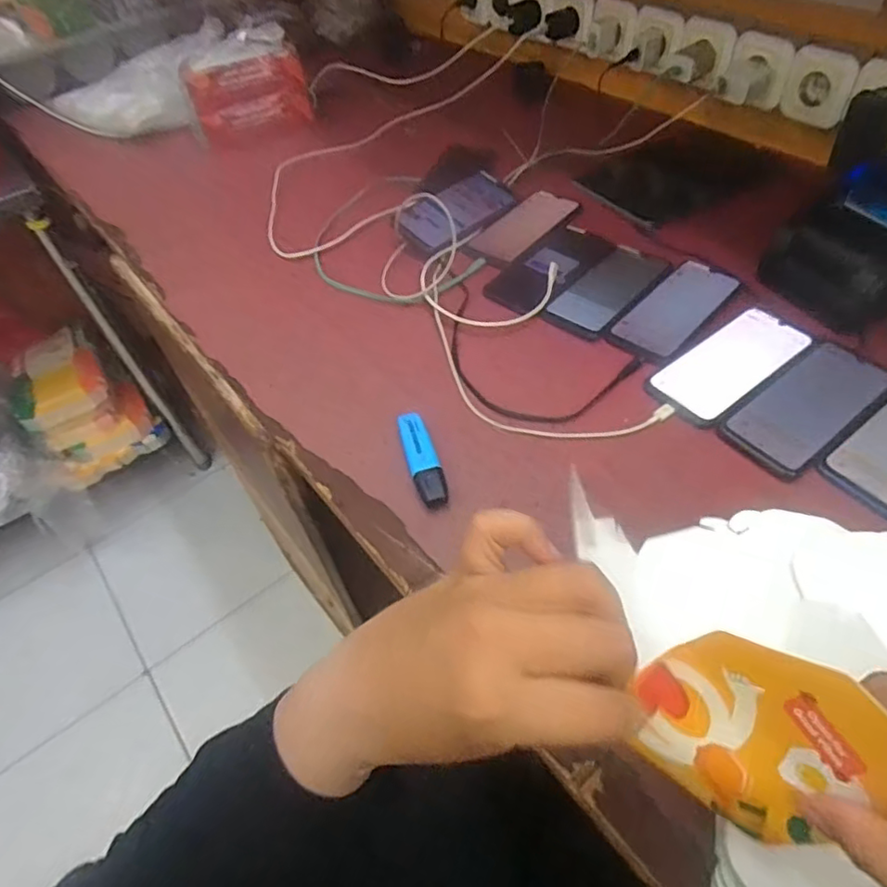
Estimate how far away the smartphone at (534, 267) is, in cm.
70.6
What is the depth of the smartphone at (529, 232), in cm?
76.5
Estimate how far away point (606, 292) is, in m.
0.675
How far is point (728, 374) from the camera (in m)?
0.582
